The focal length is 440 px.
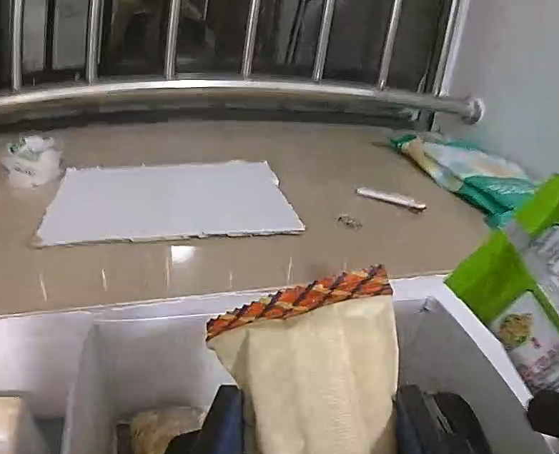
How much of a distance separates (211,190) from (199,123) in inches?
13.23

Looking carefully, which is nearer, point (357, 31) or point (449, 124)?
point (357, 31)

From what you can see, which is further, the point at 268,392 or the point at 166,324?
the point at 166,324

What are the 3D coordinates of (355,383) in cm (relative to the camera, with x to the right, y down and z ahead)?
(1.9, 4.0, 10.6)

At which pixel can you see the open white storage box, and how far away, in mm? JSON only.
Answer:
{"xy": [478, 352], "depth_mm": 300}

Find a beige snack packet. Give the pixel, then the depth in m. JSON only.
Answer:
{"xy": [320, 410], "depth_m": 0.103}

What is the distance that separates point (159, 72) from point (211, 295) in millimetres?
507

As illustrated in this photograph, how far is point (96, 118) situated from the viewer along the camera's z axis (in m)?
0.760

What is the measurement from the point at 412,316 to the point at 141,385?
23.7 centimetres

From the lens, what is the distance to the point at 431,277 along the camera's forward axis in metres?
0.402

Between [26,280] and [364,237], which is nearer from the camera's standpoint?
[26,280]

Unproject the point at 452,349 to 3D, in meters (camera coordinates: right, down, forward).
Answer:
(0.142, 0.099, 0.330)

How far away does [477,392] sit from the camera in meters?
0.292

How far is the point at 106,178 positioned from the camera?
20.55 inches

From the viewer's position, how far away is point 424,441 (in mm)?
85

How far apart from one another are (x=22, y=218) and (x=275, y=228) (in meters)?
0.277

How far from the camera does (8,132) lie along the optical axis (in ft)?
2.287

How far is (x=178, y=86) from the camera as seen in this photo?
0.666 meters

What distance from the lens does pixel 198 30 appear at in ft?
2.260
